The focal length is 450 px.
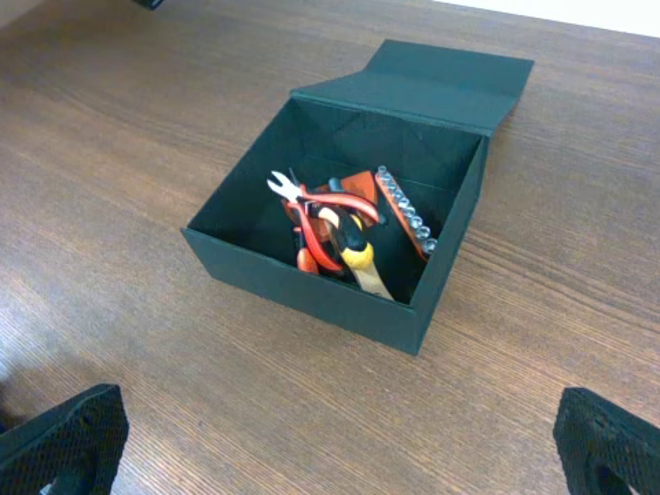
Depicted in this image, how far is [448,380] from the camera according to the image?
1.126 ft

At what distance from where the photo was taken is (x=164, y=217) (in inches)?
19.18

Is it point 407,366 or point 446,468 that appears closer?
point 446,468

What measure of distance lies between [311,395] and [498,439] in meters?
0.141

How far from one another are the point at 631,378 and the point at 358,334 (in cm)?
20.8

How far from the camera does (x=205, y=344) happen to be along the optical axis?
0.392m

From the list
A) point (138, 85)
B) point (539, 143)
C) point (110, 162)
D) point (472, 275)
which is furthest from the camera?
point (138, 85)

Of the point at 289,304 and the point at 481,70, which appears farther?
the point at 481,70

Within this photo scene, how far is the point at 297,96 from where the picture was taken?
17.50 inches

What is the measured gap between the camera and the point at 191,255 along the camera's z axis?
45.2 centimetres

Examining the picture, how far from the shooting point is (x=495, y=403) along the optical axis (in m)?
0.328

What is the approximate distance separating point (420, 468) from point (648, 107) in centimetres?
45.7

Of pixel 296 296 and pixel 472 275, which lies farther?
pixel 472 275

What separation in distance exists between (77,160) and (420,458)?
528 mm

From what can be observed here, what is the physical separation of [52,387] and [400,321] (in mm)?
307

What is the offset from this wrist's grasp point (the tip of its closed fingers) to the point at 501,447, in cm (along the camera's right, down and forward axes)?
(11.9, 10.7, 21.6)

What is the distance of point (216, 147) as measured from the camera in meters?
0.543

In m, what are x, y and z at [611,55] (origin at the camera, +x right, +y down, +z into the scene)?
(0.351, -0.239, 0.542)

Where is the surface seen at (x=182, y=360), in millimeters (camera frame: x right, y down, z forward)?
(-127, 97, 386)

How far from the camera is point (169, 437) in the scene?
34.9cm

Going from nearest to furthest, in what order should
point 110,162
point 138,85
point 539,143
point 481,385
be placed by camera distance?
point 481,385
point 539,143
point 110,162
point 138,85

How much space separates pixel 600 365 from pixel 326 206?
9.78 inches

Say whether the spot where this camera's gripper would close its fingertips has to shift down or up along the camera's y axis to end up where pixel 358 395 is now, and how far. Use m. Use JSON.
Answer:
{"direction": "down", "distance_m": 0.081}

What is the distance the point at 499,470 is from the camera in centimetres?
30.3

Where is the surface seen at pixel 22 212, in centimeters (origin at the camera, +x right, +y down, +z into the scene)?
(-35.9, -4.1, 52.6)

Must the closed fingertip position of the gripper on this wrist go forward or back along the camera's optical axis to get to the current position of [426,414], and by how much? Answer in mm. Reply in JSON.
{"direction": "forward", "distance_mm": 237}

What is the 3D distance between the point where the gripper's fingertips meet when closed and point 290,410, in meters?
0.271
